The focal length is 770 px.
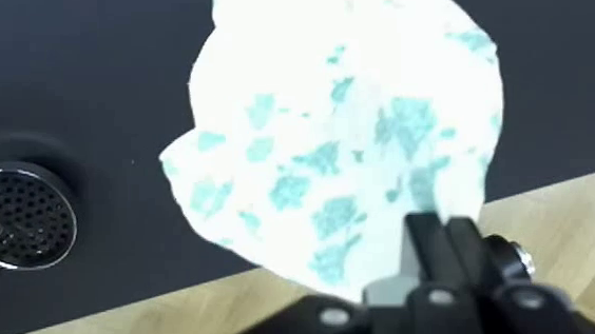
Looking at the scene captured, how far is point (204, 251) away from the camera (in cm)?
65.1

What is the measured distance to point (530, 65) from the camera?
585mm

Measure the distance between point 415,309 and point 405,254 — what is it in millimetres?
32

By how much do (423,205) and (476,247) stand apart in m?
0.02

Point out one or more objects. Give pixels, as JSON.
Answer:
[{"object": "cloth", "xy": [342, 102]}]

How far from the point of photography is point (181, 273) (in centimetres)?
66.3

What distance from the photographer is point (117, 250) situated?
0.65 metres

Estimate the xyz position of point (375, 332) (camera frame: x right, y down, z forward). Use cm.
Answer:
(1.3, 2.7, 12.6)

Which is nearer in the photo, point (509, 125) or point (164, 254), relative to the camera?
point (509, 125)

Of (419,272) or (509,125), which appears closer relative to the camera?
(419,272)

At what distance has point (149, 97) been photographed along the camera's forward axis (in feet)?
1.93

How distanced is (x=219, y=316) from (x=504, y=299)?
1649 mm

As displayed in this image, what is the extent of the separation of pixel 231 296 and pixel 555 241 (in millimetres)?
709

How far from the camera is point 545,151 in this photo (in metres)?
0.62

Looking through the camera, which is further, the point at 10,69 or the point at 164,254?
the point at 164,254

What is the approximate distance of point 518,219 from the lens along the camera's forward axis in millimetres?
1612

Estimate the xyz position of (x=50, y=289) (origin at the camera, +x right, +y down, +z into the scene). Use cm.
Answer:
(-21.3, 10.6, 66.8)

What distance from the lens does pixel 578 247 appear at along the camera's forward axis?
1.65 m
